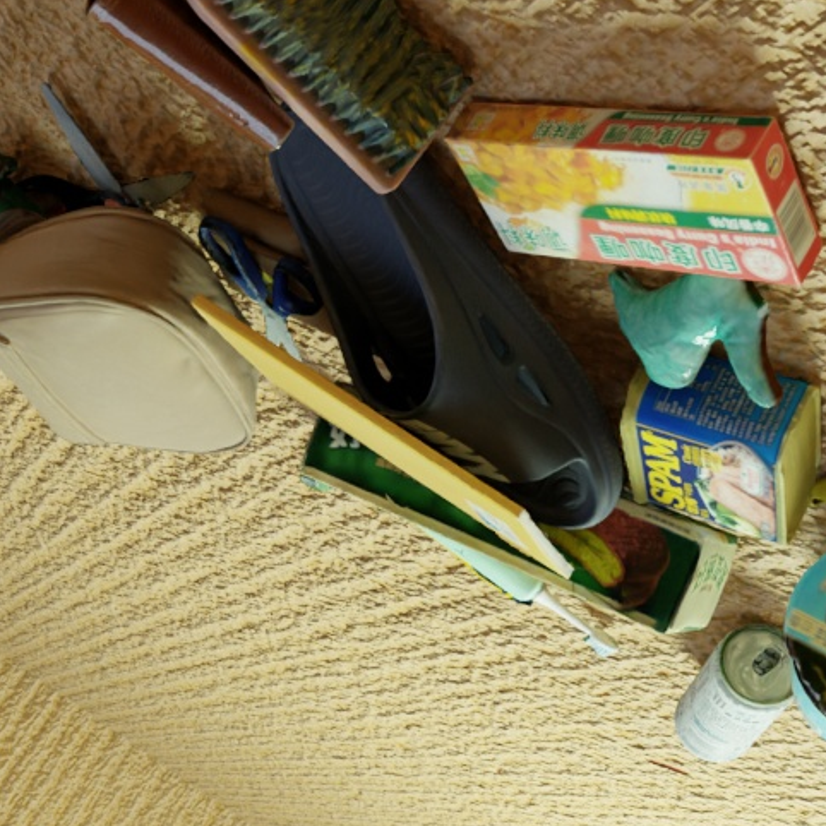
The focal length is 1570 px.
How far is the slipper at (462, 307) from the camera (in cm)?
79.2
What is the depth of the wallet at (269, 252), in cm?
91.2
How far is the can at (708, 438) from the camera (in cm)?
79.3
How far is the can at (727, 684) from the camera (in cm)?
105.2
